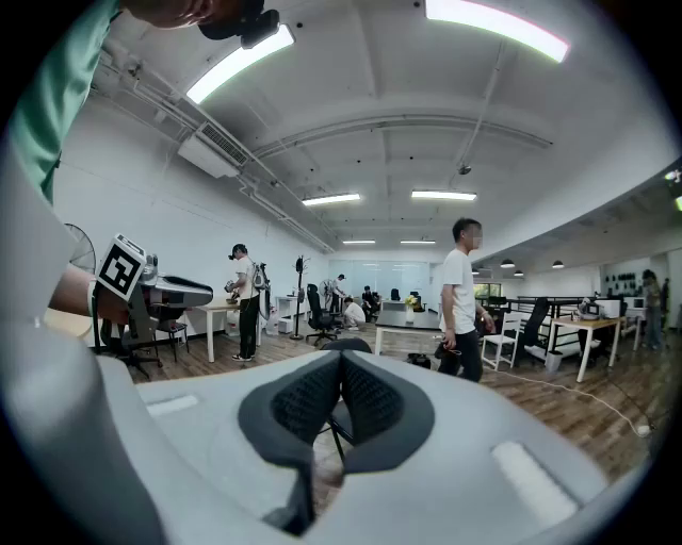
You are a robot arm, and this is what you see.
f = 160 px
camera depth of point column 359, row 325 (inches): 174.5
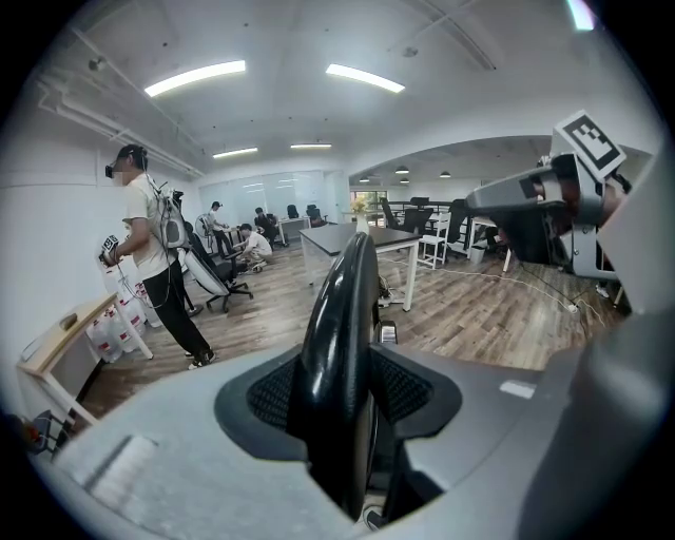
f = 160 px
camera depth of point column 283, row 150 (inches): 176.5
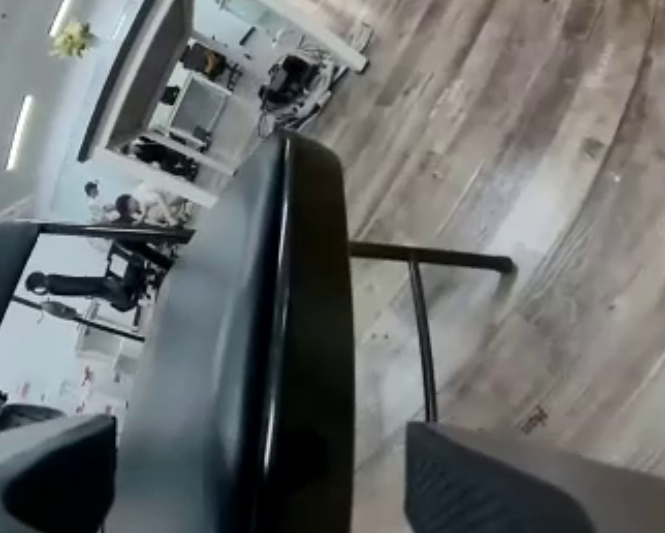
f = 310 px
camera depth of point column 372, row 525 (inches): 17.5
